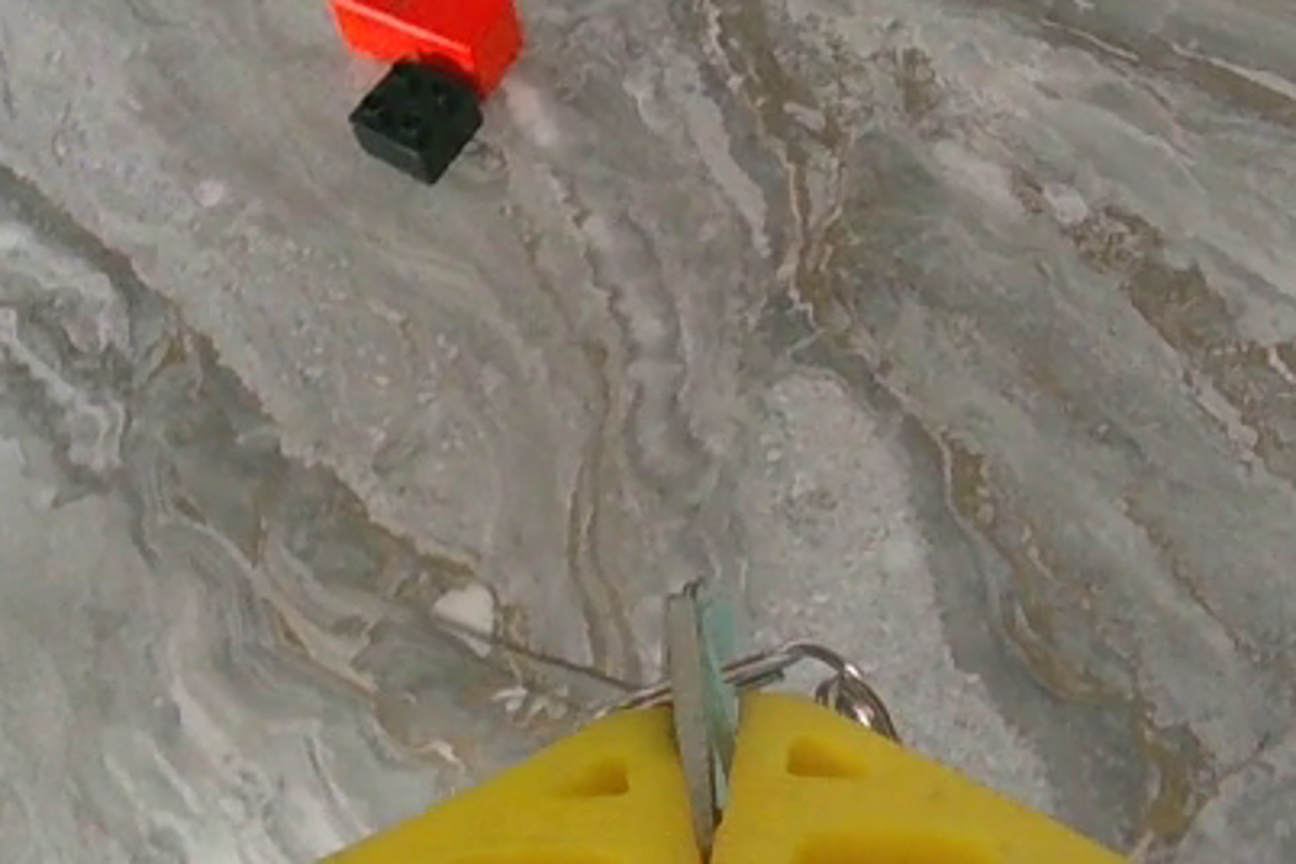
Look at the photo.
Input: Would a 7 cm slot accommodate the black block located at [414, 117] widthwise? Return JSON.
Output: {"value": true}
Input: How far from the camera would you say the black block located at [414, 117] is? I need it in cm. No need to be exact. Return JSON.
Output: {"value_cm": 42}
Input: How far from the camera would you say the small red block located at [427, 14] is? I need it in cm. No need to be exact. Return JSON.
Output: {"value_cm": 43}
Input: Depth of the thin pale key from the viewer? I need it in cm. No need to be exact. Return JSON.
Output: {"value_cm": 9}
